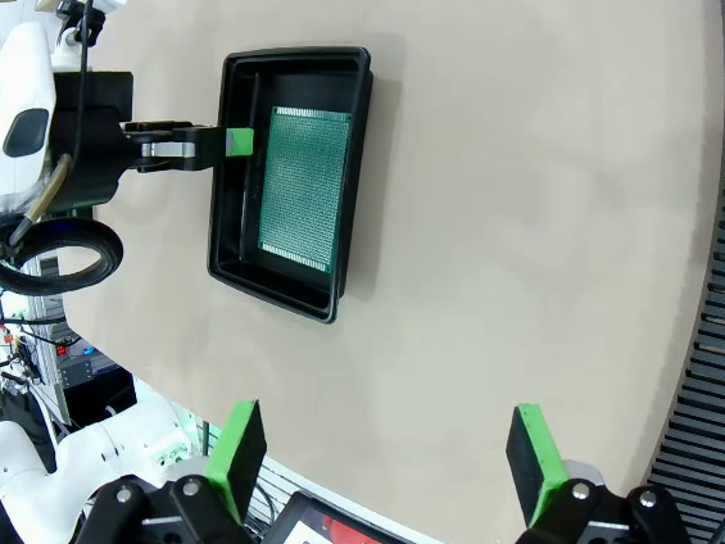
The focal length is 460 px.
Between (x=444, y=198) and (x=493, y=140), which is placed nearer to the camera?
(x=493, y=140)

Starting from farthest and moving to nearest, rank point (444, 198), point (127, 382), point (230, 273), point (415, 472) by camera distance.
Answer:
point (127, 382) → point (230, 273) → point (415, 472) → point (444, 198)

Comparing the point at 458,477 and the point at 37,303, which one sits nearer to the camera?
the point at 458,477

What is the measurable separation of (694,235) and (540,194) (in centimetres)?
9.3

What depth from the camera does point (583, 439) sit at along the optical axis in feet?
0.84

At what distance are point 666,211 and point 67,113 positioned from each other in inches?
13.44

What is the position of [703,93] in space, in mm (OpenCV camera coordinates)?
(181, -98, 183)

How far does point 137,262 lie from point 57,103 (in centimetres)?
35.1

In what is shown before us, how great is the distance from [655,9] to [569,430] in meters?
0.26

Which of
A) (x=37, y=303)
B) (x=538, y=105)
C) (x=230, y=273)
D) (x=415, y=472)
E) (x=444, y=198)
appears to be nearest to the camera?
(x=538, y=105)

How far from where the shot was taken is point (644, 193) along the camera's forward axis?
0.703 ft

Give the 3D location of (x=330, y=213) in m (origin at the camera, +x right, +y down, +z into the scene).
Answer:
(-0.024, -0.044, 0.340)

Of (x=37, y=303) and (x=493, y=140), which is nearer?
(x=493, y=140)

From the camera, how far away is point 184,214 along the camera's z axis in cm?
45.4

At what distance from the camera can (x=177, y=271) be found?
47.9cm

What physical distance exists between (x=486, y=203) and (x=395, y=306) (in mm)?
99

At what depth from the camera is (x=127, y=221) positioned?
21.01 inches

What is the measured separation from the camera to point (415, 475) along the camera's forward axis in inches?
13.34

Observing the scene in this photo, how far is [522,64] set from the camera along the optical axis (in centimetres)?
24.0

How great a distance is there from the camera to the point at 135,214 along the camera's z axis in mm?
519

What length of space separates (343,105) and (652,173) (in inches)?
8.34

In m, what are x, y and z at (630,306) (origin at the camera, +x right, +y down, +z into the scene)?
(0.152, 0.018, 0.229)

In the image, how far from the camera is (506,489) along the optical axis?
0.963ft
